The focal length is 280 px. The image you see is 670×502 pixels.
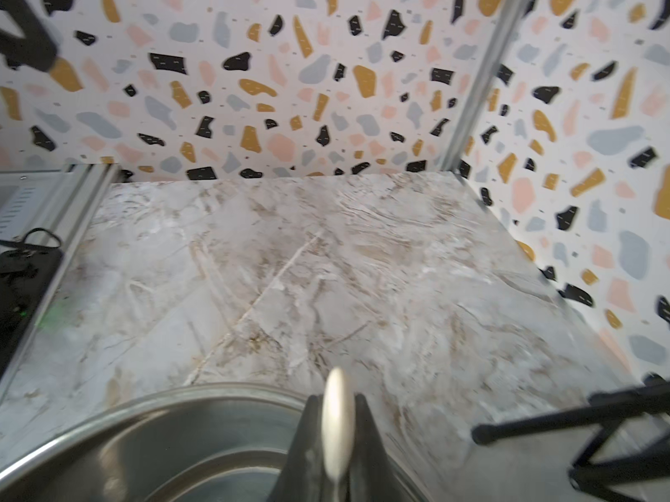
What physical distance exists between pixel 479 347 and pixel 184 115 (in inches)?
23.57

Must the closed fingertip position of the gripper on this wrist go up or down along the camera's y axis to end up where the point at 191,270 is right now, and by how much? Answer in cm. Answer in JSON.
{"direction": "up", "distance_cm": 2.5}

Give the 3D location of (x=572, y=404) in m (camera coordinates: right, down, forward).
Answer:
(0.286, 0.172, 0.336)

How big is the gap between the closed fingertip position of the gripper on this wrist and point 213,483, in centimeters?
24.5

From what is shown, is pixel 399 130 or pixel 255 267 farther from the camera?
pixel 399 130

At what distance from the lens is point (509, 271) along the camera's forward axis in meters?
0.468

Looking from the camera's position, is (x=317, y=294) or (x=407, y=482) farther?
(x=317, y=294)

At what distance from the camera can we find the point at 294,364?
33.3 centimetres

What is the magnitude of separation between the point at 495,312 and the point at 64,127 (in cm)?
75.8

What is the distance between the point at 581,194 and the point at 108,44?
752mm

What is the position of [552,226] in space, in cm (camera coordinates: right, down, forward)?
(37.0, -3.8, 47.4)

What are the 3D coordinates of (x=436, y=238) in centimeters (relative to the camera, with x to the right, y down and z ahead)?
(18.0, -2.1, 50.0)

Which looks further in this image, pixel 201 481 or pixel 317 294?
pixel 317 294

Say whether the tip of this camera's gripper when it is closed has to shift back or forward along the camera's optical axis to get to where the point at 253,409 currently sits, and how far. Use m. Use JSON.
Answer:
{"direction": "forward", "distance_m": 0.066}

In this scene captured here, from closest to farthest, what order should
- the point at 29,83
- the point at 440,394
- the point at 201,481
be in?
the point at 201,481, the point at 440,394, the point at 29,83

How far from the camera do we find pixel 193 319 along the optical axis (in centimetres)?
35.6

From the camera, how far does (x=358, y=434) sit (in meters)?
0.075

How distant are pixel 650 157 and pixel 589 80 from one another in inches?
5.30

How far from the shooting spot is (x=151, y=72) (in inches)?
18.17

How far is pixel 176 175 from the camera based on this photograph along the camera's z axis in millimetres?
581

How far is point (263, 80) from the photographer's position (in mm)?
504

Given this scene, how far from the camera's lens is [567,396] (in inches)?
13.44

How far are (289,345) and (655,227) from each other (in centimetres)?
48.0

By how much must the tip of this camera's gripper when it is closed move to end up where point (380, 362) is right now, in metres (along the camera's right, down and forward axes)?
(0.054, 0.077, 0.250)

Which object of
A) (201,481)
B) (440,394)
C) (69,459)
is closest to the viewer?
(69,459)

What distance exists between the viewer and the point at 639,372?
377mm

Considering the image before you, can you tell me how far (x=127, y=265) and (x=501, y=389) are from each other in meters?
0.513
